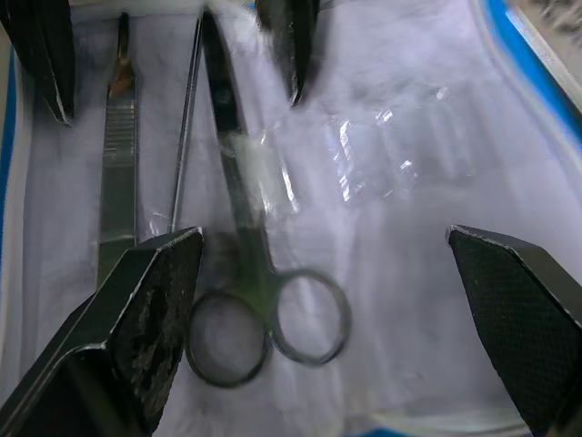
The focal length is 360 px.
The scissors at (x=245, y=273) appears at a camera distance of 9.8 cm.
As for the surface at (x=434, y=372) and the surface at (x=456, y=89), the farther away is the surface at (x=456, y=89).
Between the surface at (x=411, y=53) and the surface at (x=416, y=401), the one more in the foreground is the surface at (x=416, y=401).
